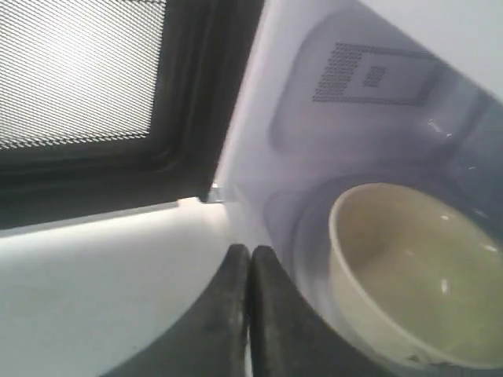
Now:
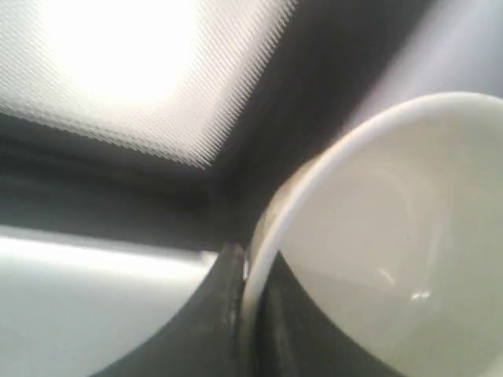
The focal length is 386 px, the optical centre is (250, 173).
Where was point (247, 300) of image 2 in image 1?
moved
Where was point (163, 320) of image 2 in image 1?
[155, 256]
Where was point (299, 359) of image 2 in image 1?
on the gripper
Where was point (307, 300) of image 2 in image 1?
on the gripper
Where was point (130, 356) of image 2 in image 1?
on the gripper
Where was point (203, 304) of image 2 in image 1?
on the gripper
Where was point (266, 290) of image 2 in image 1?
on the gripper
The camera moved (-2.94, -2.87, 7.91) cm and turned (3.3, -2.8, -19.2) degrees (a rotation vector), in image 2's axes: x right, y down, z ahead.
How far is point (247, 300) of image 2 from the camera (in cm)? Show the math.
Same point in image 1: it moved, so can't triangulate
Depth ≈ 9.2 cm
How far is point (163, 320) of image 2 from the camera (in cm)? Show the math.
Same point in image 1: (155, 256)
Lens distortion: small
Without the rotation = (155, 256) rotated by (-3.3, 2.8, 19.2) degrees = (148, 245)
Shift in y = 245 − 320 = -75 px
Pixels from centre = 245 − 173 = 72 px
Depth = (focal length × move down − pixels from centre × move ahead) ÷ shift = (386 × (-2.87) − 72 × 7.91) ÷ (-75) = (-1107.82 − 569.52) ÷ (-75) = -1677.34 ÷ (-75) = 22.4 cm
